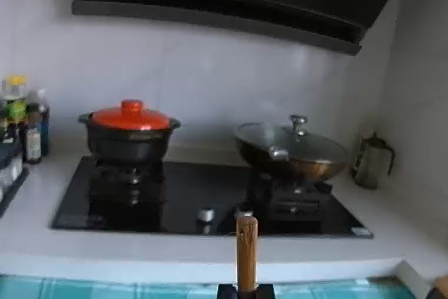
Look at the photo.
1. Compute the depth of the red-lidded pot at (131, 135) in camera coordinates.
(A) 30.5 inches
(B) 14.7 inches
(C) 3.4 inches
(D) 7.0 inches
(A) 30.5 inches
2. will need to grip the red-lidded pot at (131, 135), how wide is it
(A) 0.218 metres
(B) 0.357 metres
(A) 0.218 metres
